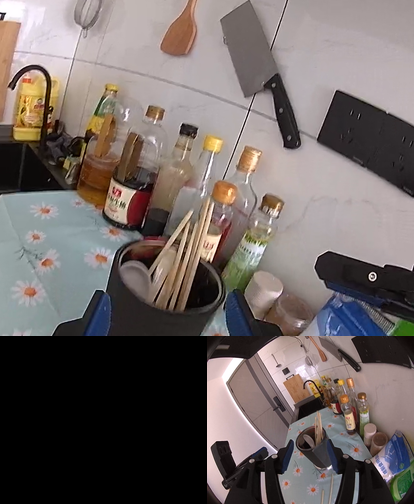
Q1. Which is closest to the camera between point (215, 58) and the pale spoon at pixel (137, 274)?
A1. pale spoon at pixel (137, 274)

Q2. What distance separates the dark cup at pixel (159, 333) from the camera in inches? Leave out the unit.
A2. 8.2

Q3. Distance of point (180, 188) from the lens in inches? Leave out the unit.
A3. 21.3

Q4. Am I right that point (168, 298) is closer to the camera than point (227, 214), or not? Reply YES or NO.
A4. YES.

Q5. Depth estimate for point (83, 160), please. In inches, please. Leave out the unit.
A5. 25.8

